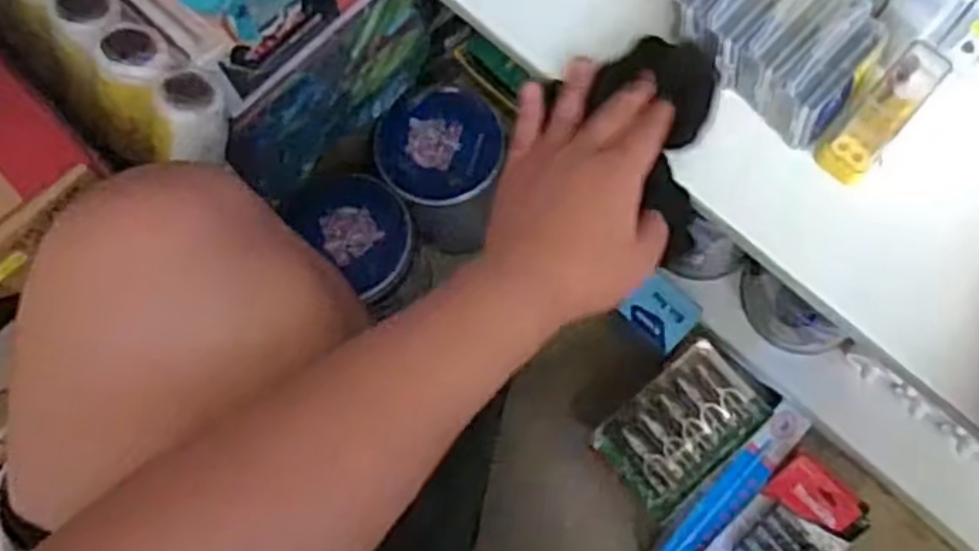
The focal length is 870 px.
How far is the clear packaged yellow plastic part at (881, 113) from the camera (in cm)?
50.3
